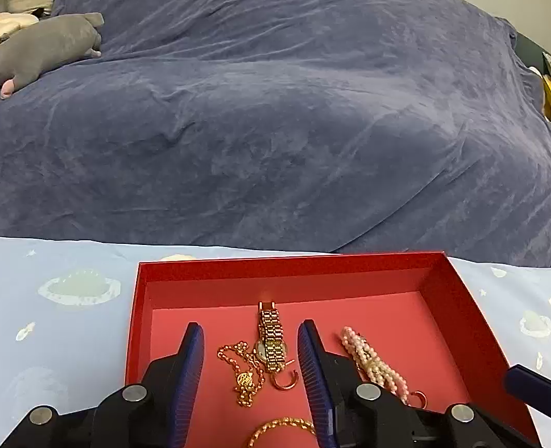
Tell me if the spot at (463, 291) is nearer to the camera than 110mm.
No

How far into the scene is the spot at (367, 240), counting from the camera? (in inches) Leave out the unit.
29.7

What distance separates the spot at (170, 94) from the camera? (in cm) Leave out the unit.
64.3

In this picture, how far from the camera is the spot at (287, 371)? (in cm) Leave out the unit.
19.8

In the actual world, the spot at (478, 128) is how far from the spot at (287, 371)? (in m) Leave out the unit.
0.890

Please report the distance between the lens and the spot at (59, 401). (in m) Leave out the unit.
0.148

